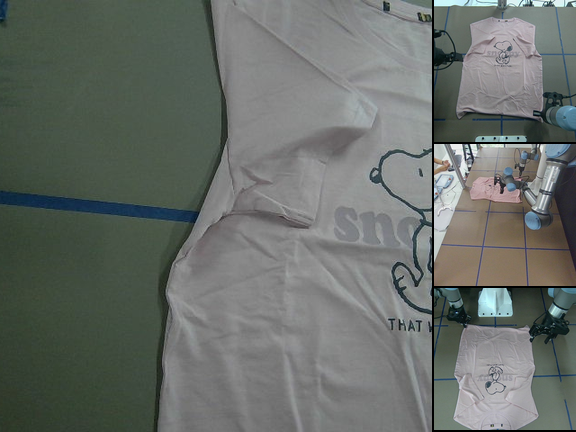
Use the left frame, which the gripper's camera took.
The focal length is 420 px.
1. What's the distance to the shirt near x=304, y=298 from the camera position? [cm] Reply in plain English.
In camera coordinates, the shirt near x=304, y=298 has a depth of 35.1cm.
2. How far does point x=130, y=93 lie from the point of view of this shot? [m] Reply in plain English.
Point x=130, y=93 is at a depth of 0.363m.
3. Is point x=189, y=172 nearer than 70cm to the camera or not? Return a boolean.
True
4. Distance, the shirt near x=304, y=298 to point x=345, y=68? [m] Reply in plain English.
The distance of the shirt near x=304, y=298 from point x=345, y=68 is about 0.243m.
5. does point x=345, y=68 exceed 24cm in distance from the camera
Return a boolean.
True
